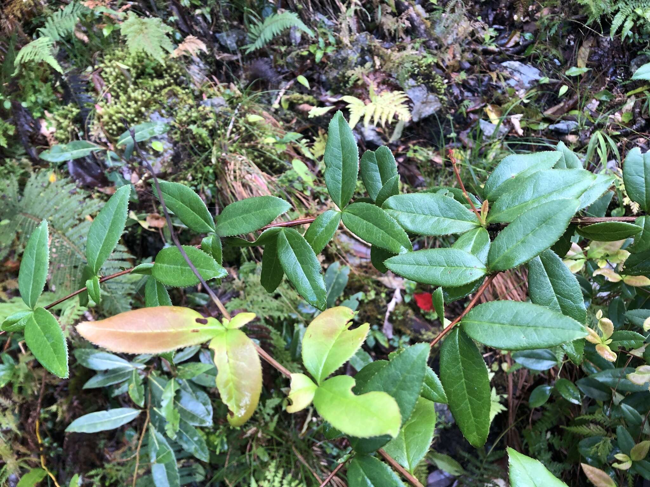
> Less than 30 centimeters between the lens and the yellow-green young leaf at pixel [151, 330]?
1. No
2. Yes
2. Yes
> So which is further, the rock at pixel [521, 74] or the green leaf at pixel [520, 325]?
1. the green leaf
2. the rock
2. the rock
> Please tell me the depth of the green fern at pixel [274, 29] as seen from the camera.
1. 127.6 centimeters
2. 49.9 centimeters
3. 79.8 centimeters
3. 79.8 centimeters
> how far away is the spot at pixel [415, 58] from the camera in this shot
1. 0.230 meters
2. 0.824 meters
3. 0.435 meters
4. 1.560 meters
2. 0.824 meters
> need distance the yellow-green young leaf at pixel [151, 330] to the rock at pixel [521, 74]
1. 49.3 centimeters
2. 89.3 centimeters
2. 89.3 centimeters
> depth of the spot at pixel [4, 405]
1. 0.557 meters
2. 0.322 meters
1. 0.557 meters
